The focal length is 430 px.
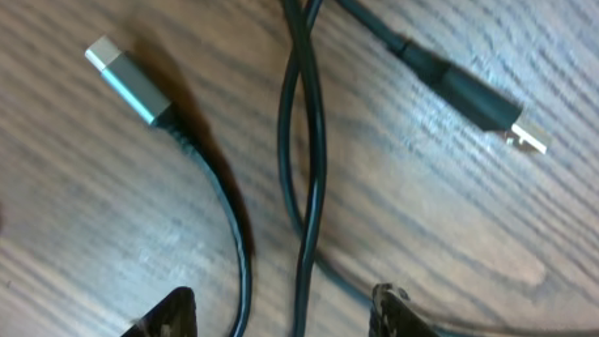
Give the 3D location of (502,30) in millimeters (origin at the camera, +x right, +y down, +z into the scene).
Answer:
(59, -40, 125)

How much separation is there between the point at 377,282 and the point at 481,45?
0.09 m

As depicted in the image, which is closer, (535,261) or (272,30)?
(272,30)

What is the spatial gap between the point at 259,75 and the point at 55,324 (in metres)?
0.14

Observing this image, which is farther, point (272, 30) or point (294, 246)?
point (294, 246)

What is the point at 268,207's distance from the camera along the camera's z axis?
5.84 inches

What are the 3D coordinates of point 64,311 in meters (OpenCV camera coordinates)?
(-0.095, 0.058, 0.170)

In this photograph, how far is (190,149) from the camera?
0.452ft

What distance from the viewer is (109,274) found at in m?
0.16

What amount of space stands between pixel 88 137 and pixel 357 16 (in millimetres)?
98

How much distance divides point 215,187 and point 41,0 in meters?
0.08

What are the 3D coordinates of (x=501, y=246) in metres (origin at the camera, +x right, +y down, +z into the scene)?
(0.069, 0.027, 0.148)

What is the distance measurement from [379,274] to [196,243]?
0.221 ft

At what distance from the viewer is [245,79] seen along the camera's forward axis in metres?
0.13

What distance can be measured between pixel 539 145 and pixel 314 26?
7.7cm

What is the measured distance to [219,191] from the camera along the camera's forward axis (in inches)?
5.67

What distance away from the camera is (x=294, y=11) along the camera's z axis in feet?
0.41

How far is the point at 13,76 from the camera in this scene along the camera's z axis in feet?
0.45

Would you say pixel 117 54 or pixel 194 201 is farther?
pixel 194 201

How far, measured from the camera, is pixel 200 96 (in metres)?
0.14

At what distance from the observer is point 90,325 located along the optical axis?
17.1 cm
